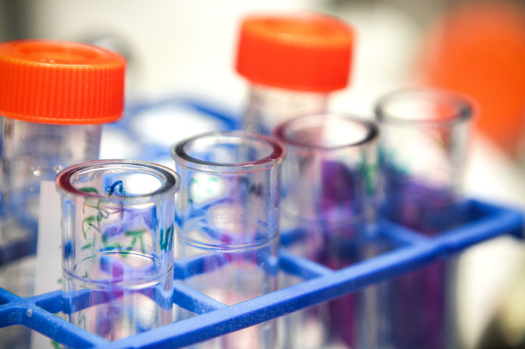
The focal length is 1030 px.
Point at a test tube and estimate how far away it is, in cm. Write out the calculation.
Pixel: (117, 245)
Edge pixels: (117, 160), (118, 337)
Apparent span = √((118 - 117)² + (337 - 160)²) = 177 px
Physical span ≈ 2.7 cm
Depth = focal length · physical span / apparent span = 1030 · 2.7 / 177 = 15.7 cm
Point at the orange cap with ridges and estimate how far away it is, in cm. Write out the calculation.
Pixel: (296, 52)
Edge pixels: (238, 48), (351, 56)
Apparent span = √((351 - 238)² + (56 - 48)²) = 113 px
Physical span ≈ 2.2 cm
Depth = focal length · physical span / apparent span = 1030 · 2.2 / 113 = 20.1 cm
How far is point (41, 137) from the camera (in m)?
0.178
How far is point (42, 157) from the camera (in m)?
0.177
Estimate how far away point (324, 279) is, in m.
0.171
